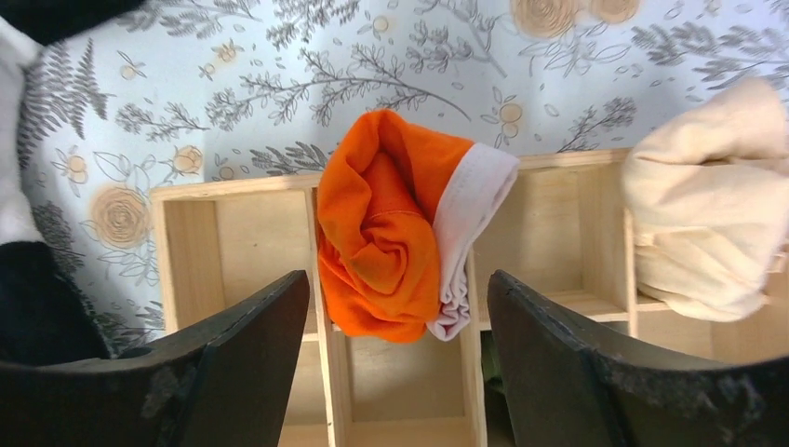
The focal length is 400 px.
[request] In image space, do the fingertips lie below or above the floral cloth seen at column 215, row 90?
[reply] Below.
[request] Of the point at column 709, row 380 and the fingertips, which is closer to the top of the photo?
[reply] The fingertips.
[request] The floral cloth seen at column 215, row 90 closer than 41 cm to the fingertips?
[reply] Yes.
